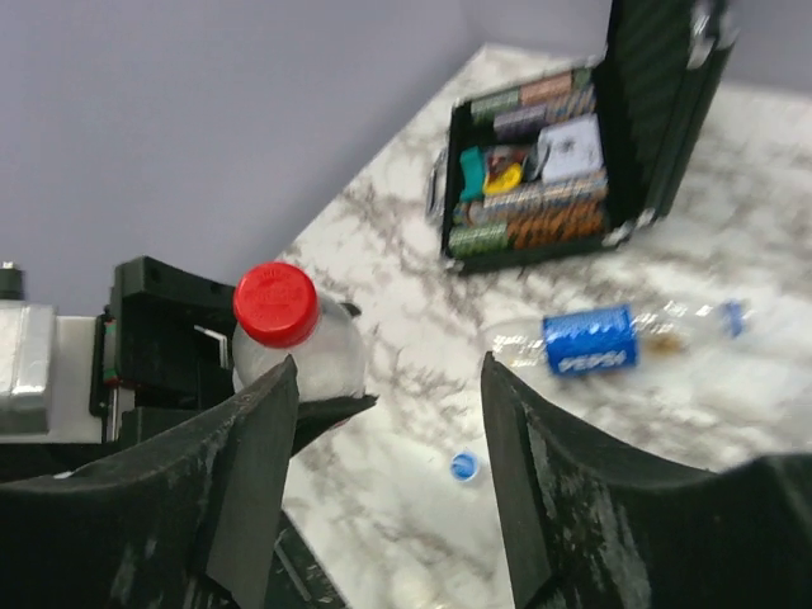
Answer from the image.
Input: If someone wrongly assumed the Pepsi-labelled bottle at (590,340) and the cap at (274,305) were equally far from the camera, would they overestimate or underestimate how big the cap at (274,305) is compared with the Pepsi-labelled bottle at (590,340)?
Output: Overestimate
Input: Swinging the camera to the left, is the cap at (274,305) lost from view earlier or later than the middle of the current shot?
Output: Later
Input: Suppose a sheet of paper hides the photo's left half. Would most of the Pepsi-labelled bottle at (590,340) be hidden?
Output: No
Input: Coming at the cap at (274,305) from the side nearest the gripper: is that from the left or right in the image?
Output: Right
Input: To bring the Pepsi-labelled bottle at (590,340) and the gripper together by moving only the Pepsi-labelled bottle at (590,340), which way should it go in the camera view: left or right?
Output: Left
